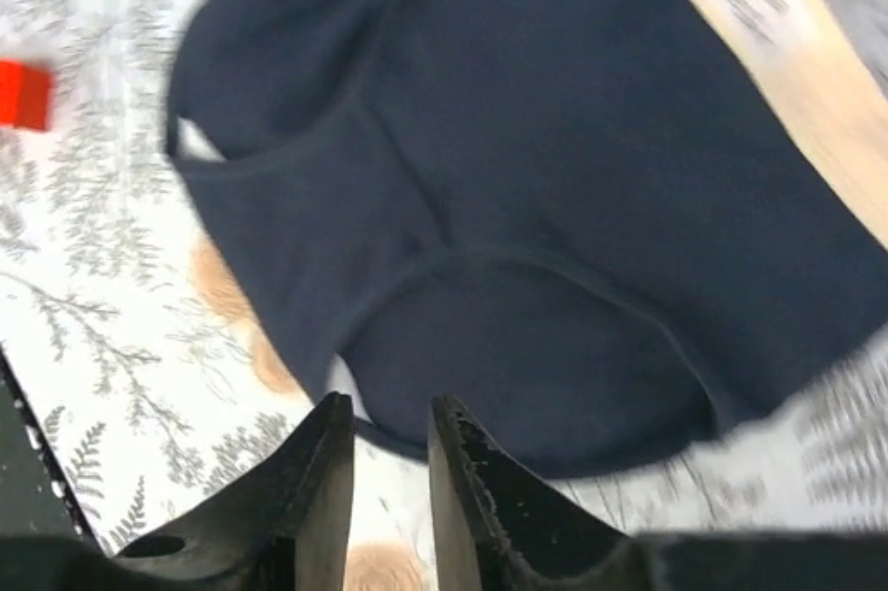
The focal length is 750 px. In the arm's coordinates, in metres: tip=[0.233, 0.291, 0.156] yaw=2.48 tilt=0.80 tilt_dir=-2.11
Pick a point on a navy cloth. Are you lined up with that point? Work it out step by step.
Navy cloth: at (521, 214)
Going straight down, the gripper lands at: (443, 332)
Offset right in the image ≈ 0.030 m
Offset up in the image ≈ 0.046 m
Image right, in the arm's axes = (cos(yaw), sin(yaw)) = (cos(2.48), sin(2.48)) = (-0.789, 0.614)
Image up, in the arm's axes = (-sin(yaw), cos(yaw)) = (-0.614, -0.789)
Move = offset right × image right + offset up × image up = 0.030 × (-0.789, 0.614) + 0.046 × (-0.614, -0.789) = (-0.052, -0.018) m
Goal = tip + move = (0.233, 0.291) + (-0.052, -0.018) = (0.181, 0.273) m
Distance to move = √((-0.052)² + (-0.018)²) = 0.055 m
Lined up (within 0.02 m)? 0.055 ≥ 0.02, so no
